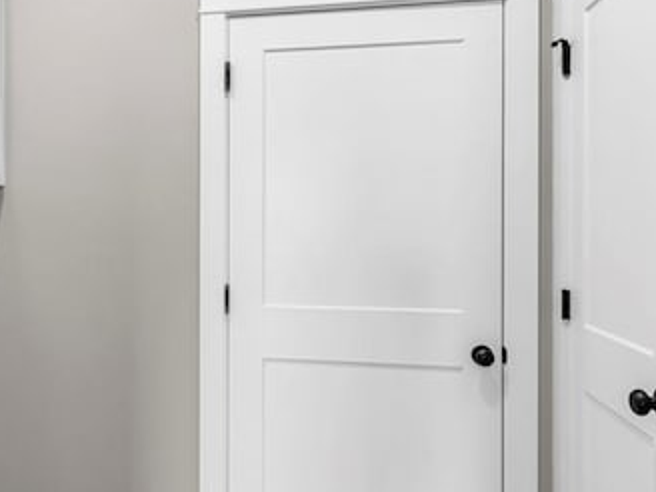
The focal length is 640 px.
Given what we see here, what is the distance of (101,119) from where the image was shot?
2237 mm

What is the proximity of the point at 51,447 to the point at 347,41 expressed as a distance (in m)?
1.81

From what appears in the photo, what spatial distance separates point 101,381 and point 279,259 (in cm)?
80

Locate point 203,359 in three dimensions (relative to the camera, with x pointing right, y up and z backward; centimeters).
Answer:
(-44, -40, -221)

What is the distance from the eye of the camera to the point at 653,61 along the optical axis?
1.50 m

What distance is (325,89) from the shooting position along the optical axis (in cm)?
219

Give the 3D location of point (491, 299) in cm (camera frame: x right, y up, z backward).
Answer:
(51, -17, -217)

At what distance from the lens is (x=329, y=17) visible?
7.16 ft

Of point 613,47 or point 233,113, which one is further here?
point 233,113

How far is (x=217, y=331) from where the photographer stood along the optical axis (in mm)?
2209

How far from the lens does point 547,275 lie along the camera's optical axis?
2.15 meters

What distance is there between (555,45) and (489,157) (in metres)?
0.38

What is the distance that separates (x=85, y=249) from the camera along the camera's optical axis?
7.39 ft

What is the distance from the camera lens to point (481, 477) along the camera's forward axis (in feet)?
7.17

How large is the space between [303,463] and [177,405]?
483 millimetres

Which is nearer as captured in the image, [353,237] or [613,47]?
[613,47]

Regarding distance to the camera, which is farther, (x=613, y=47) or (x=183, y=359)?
(x=183, y=359)

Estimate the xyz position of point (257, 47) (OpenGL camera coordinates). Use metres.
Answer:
(-0.25, 0.69, -2.20)

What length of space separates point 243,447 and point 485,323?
920 millimetres

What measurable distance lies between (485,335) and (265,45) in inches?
47.9

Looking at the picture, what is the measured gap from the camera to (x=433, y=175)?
2168mm
